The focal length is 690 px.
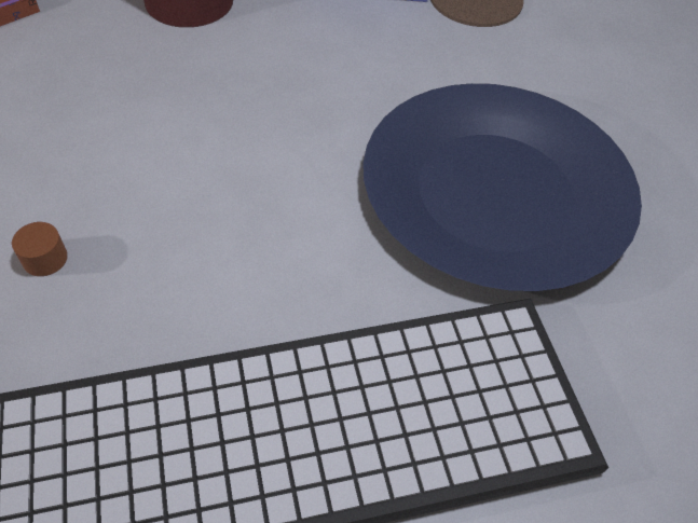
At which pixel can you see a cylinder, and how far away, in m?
[39, 248], 0.496 m

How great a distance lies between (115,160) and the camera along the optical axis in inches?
22.96

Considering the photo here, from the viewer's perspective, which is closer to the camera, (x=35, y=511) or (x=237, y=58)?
(x=35, y=511)

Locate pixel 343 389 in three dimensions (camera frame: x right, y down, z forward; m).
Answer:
(-0.004, 0.085, 0.457)

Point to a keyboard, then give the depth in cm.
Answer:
(255, 438), 43.4 cm

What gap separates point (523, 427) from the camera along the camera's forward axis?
449 mm

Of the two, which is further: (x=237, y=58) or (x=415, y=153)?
(x=237, y=58)

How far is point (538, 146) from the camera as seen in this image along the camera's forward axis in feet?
2.019

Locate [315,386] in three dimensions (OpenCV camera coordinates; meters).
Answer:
(-0.022, 0.083, 0.454)

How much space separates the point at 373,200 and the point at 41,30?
15.46 inches

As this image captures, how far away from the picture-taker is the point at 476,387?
465mm

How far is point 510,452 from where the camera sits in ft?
1.432

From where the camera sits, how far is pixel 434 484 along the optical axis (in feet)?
1.383

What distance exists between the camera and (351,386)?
0.456 m

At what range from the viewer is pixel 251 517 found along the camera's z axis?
403 mm

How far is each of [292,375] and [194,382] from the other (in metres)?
0.065

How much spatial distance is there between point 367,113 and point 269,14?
174 mm

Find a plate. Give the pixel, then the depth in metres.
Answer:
[502,187], 0.586 metres

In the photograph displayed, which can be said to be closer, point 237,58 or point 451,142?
point 451,142

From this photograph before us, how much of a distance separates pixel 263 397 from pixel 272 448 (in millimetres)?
35
